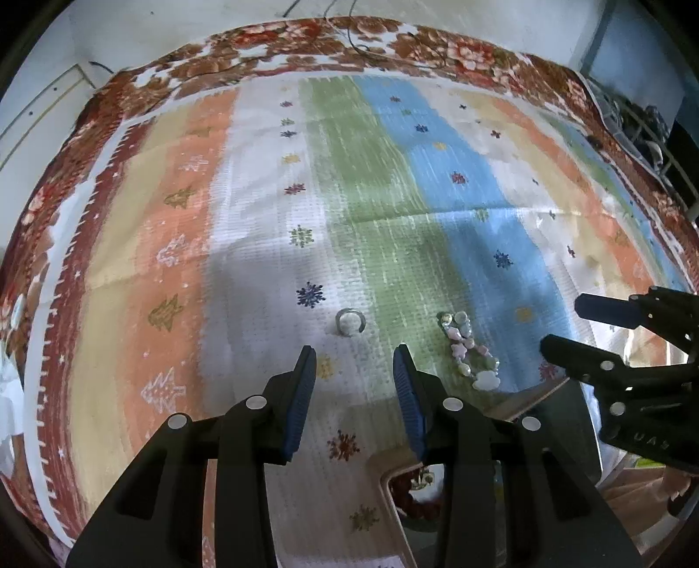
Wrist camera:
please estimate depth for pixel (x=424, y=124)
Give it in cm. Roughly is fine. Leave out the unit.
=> 35
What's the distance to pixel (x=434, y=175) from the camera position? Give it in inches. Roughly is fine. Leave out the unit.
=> 11
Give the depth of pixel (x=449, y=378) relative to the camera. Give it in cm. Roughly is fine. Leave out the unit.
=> 19
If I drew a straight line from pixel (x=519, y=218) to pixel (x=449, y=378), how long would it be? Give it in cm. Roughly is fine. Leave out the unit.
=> 22
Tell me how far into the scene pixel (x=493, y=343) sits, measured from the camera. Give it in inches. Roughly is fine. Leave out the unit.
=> 8
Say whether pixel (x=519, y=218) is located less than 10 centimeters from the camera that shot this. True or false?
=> False
